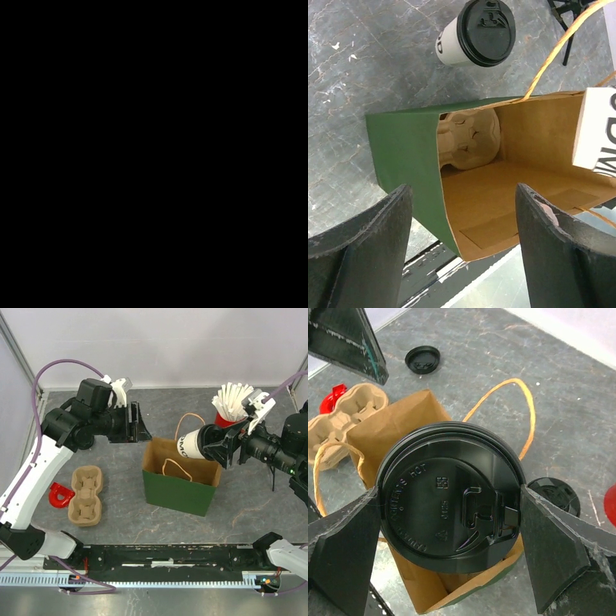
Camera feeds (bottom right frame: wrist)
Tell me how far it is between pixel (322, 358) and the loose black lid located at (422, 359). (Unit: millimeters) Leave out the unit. 515
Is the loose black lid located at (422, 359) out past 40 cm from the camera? yes
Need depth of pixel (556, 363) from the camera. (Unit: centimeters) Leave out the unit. 68.3
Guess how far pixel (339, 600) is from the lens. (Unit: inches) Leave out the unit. 3.5
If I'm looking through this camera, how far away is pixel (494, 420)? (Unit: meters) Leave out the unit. 0.626
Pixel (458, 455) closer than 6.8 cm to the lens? no
